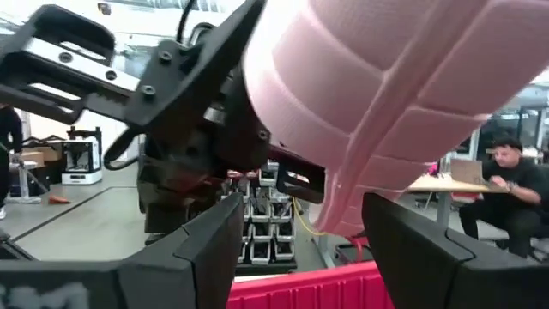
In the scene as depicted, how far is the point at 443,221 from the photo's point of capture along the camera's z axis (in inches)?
104.19

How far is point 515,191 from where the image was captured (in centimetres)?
229.9

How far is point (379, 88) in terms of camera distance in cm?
7.1

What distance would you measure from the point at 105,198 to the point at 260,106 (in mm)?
4516

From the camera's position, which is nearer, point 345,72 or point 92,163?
point 345,72

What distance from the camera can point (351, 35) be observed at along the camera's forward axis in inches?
2.54

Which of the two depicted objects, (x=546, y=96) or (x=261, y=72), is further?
(x=546, y=96)

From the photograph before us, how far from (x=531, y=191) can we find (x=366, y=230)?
3.067 meters

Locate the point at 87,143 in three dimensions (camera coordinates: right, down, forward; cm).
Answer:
(-303.3, -19.9, 441.7)

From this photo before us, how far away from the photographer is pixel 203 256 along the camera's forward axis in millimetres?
63

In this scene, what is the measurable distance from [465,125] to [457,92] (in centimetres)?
1.4

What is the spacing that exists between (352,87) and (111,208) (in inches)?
160.80

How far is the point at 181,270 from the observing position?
53 mm

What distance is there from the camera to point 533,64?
0.210ft

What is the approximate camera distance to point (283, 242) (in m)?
2.218

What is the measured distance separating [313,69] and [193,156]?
105 millimetres

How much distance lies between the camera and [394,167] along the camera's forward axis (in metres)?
0.095

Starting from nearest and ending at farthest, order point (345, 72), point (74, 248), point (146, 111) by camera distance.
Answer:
point (345, 72)
point (146, 111)
point (74, 248)

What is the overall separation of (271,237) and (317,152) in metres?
2.200

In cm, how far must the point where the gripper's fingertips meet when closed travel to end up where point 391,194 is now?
3.5

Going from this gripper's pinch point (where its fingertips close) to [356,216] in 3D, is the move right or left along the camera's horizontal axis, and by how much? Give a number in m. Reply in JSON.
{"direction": "right", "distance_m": 0.025}

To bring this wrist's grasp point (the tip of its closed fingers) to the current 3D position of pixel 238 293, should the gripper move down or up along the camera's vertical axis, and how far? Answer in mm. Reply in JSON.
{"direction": "down", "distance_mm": 144}

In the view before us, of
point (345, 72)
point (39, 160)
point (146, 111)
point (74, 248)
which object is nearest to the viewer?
point (345, 72)

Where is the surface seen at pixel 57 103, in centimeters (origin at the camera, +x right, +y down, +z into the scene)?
(-10.8, -2.6, 13.5)

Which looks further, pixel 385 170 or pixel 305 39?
pixel 385 170

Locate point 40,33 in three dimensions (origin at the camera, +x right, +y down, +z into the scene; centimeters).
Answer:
(-11.8, -6.1, 13.8)

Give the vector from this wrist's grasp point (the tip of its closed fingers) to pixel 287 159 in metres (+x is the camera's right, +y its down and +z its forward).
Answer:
(-0.002, -0.016, 0.079)
